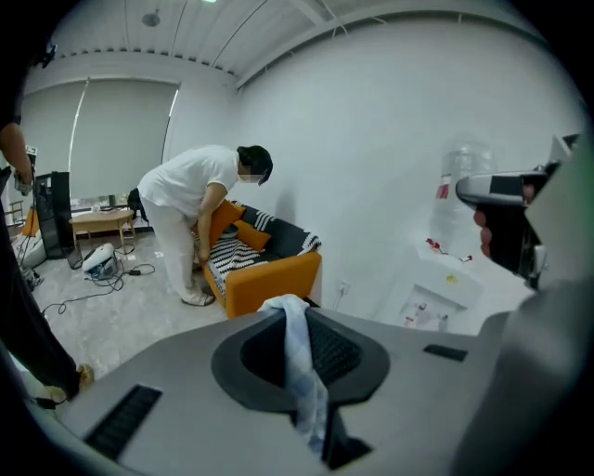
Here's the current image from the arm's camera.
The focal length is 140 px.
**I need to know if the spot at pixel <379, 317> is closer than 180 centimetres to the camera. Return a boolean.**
true

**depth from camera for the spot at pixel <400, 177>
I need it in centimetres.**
64.3 centimetres

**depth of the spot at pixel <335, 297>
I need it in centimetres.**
98.7 centimetres

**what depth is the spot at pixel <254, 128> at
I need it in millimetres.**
1574 millimetres

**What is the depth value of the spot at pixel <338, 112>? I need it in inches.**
32.6 inches

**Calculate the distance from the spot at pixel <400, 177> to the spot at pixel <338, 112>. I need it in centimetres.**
69.3 centimetres

